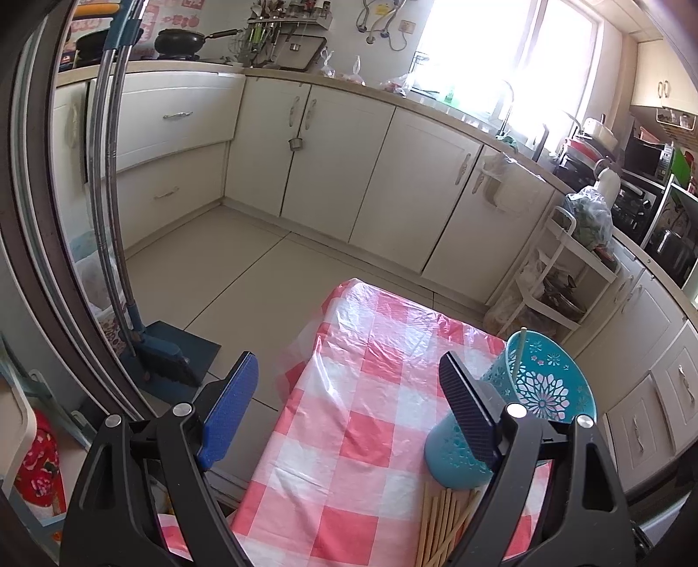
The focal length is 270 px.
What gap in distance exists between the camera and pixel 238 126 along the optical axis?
41.67 inches

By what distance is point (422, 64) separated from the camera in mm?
1145

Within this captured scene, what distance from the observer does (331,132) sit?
3.251 ft

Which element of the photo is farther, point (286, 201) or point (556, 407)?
point (286, 201)

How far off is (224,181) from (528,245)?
1520 millimetres

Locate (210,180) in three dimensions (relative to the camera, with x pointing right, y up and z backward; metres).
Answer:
(-0.679, 0.508, -1.140)

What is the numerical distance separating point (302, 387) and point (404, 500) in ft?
0.549

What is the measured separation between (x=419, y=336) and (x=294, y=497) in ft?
0.946

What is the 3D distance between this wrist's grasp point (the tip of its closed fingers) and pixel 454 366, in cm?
5.4

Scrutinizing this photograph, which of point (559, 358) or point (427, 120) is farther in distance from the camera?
point (427, 120)

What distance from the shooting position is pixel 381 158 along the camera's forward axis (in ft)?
3.291

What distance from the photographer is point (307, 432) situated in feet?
0.780

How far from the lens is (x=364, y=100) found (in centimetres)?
88.5

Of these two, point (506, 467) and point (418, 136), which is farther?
point (418, 136)

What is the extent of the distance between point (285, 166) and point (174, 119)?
0.562 metres

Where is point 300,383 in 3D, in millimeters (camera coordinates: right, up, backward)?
(-51, -110, -277)

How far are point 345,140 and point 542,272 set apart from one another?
0.939 meters

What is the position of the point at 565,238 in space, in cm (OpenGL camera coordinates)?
(76.7, 15.8, -70.3)

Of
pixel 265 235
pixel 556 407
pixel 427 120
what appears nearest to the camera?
pixel 556 407

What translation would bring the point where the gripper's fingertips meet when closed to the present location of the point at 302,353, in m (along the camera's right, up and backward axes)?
(-0.067, -0.074, -0.268)

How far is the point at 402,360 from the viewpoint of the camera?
0.351 meters

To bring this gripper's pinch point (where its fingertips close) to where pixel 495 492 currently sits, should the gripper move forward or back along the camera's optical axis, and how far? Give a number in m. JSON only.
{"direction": "back", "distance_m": 0.090}

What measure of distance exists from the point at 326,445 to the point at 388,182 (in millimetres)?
1019

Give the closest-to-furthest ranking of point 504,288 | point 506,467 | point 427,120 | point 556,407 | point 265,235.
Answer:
point 506,467 → point 556,407 → point 427,120 → point 504,288 → point 265,235

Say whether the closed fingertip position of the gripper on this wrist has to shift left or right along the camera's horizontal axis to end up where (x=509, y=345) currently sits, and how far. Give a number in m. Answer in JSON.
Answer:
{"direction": "right", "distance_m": 0.135}

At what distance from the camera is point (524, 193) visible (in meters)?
0.772

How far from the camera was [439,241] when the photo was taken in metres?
1.116
